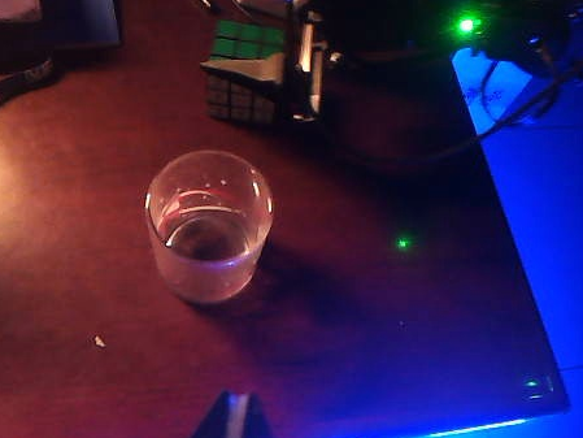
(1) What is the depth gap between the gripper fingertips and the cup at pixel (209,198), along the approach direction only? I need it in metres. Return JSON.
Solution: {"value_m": 0.304}
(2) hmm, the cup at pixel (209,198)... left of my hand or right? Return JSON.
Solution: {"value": "left"}
